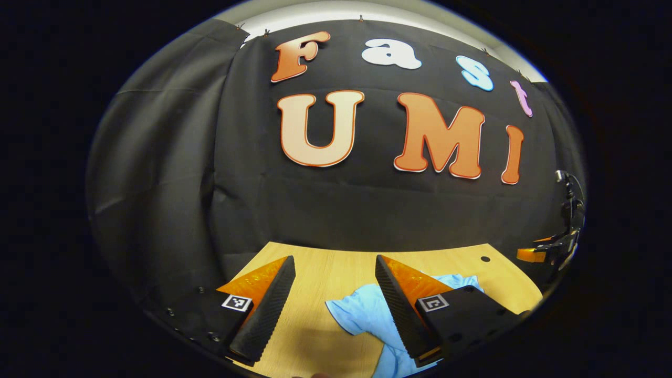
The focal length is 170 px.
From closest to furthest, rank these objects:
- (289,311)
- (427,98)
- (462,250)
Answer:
(289,311) < (427,98) < (462,250)

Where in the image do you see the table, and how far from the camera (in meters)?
(325, 264), 0.597 meters

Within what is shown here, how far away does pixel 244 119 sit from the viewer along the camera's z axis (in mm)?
592

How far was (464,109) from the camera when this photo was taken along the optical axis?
396 millimetres

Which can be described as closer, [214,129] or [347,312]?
[347,312]

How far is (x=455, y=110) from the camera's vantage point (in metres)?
0.413

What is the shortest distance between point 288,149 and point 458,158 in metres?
0.633

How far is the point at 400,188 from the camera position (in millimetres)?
563

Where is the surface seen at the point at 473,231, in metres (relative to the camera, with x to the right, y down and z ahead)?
(0.557, 0.178, 0.493)

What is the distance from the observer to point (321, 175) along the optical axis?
629 millimetres

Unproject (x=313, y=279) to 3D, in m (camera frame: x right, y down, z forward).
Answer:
(-0.075, 0.339, 0.504)

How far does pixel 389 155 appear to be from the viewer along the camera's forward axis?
1.797 feet

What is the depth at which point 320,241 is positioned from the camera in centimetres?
69.1

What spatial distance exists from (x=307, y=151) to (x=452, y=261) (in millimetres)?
747

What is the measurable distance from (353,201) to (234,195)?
1.597 ft

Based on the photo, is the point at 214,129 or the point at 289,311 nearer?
the point at 289,311

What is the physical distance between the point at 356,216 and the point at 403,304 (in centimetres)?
57.1

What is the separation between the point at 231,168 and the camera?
23.28 inches
